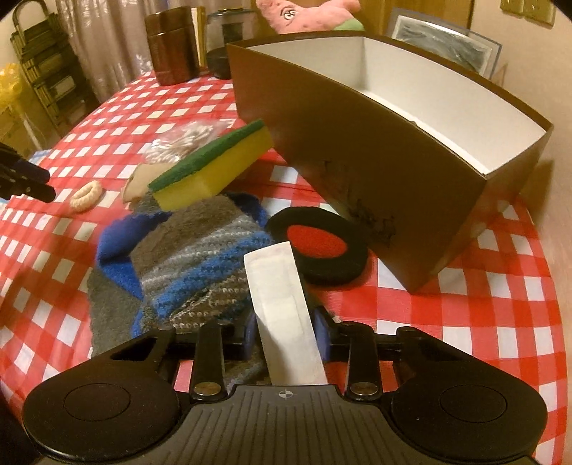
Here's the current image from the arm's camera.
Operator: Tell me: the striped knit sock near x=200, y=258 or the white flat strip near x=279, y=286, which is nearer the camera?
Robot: the white flat strip
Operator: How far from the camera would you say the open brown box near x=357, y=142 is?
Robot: It's 165 mm away.
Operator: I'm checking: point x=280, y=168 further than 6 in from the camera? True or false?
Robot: true
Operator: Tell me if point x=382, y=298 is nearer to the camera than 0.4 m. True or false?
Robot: true
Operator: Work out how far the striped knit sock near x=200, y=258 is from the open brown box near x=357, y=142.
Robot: ~126 mm
